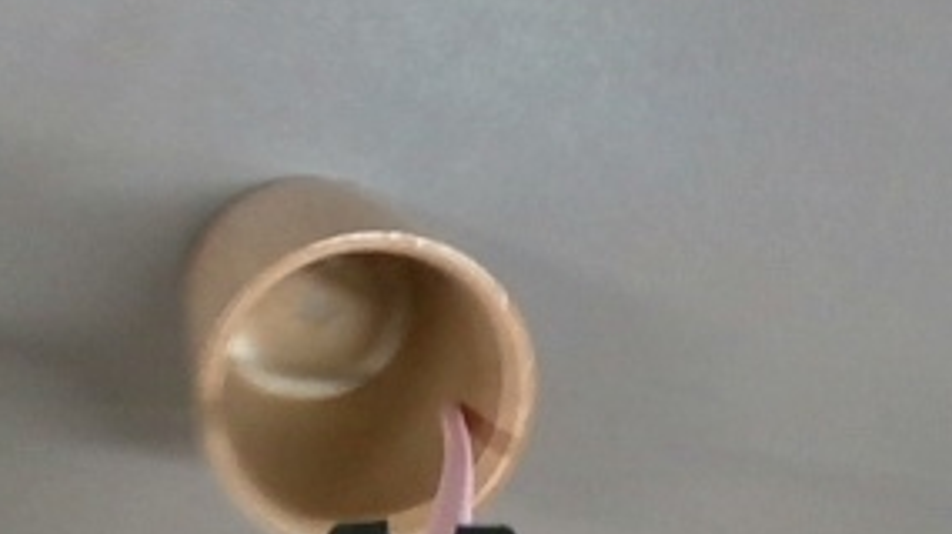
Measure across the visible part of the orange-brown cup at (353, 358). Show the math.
Real size ≈ 7.8 cm
Endpoints: (196, 364), (533, 352)
Size in the image = sqrt((533 - 196)^2 + (364 - 352)^2) = 337 px
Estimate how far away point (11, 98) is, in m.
0.39
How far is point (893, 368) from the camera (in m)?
0.47
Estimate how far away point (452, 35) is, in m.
0.42
